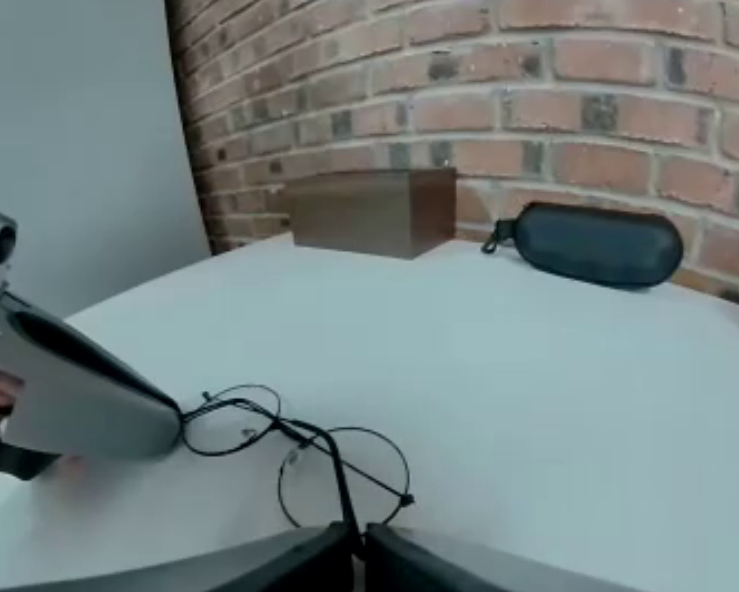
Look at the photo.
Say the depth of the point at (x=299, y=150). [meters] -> 0.598 meters
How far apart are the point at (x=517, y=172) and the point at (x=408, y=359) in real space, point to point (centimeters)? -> 31.3 centimeters
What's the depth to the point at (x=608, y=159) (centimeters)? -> 33.1 centimeters
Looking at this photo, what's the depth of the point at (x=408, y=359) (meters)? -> 0.217 meters
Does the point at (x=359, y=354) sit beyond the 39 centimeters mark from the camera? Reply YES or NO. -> NO
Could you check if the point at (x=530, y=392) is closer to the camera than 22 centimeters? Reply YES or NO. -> YES
